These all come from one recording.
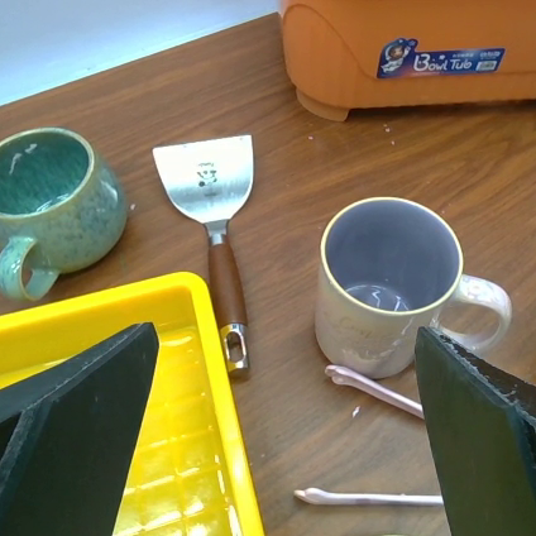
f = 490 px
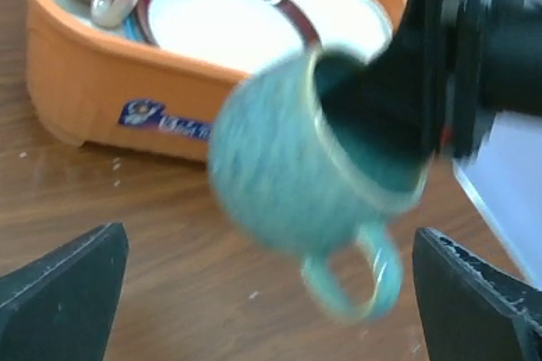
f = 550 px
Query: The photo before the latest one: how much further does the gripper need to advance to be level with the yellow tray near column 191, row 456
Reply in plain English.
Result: Approximately 4.2 cm.
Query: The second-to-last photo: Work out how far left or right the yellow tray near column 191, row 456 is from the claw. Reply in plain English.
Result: 7.4 cm to the left or so.
